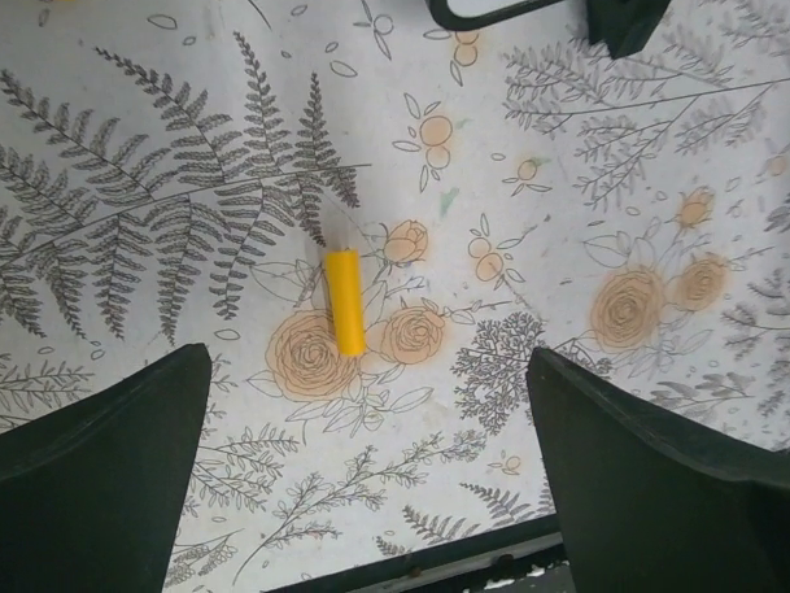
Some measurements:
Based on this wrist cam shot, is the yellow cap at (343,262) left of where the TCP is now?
yep
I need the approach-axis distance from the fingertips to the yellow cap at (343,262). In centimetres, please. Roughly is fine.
6
